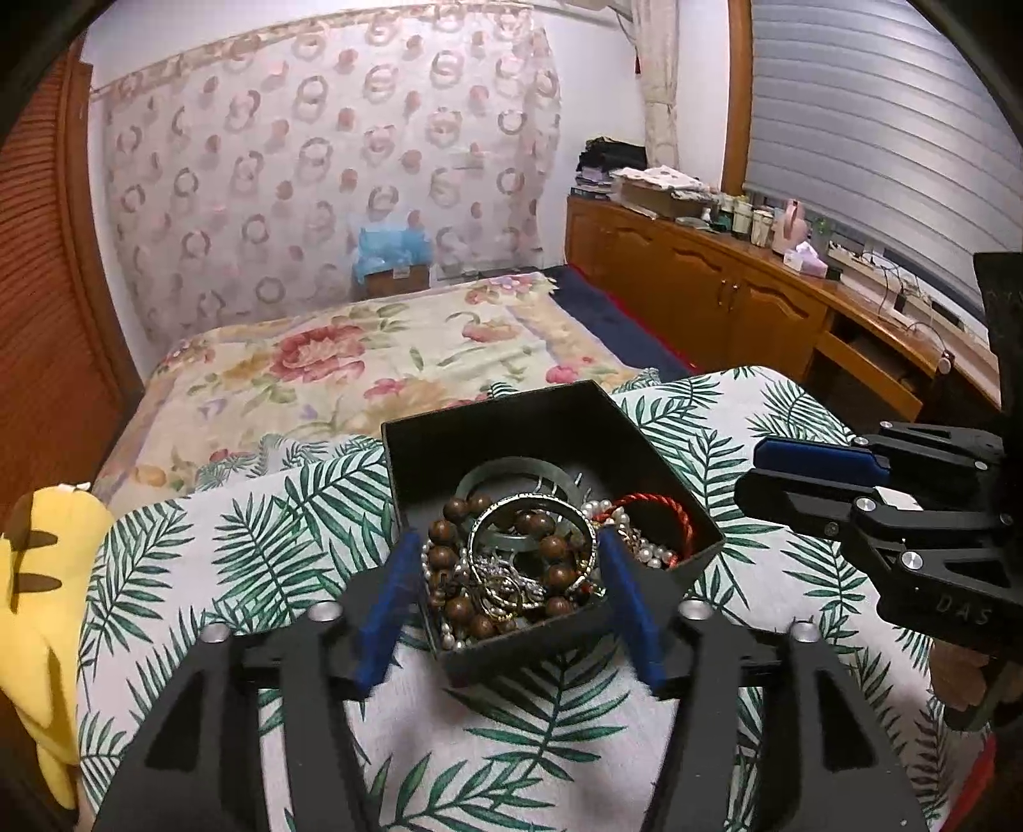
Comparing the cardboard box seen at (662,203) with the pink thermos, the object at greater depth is the cardboard box.
